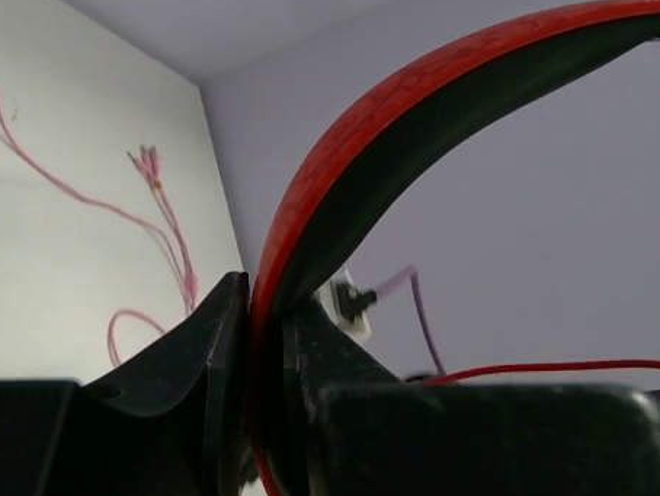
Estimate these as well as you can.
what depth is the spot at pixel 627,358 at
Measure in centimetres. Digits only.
78
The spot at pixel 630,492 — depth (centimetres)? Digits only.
3
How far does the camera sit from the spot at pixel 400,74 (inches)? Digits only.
5
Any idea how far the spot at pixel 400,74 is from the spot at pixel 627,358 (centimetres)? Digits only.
79
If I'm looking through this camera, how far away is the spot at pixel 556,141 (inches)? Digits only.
32
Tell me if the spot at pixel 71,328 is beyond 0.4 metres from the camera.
Yep
